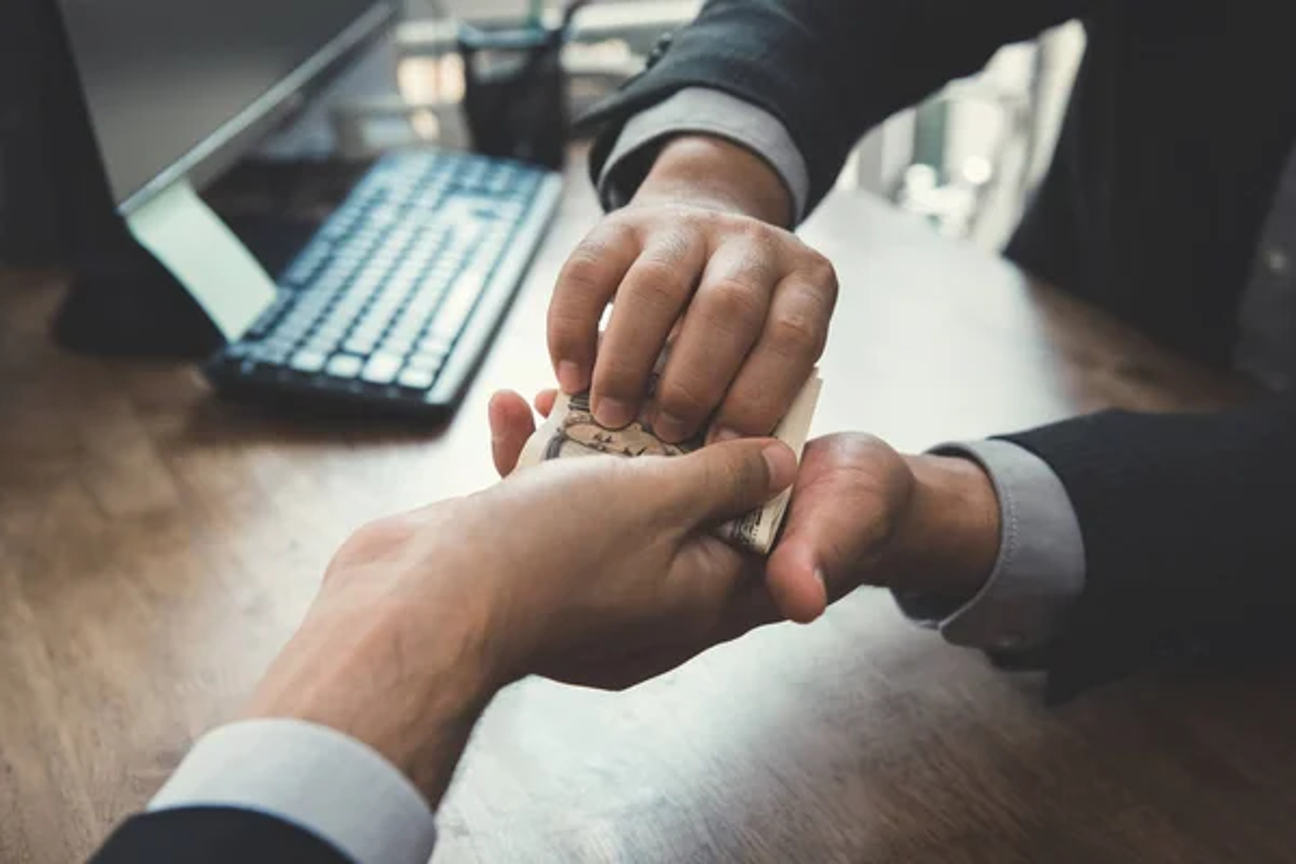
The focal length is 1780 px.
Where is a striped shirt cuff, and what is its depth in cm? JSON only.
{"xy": [1020, 558], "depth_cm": 79.5}
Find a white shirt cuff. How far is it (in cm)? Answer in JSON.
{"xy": [713, 124], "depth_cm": 92.7}
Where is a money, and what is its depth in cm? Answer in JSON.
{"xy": [642, 441], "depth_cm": 77.5}
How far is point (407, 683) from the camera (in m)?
0.620
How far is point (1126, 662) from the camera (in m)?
0.773
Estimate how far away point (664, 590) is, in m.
0.686
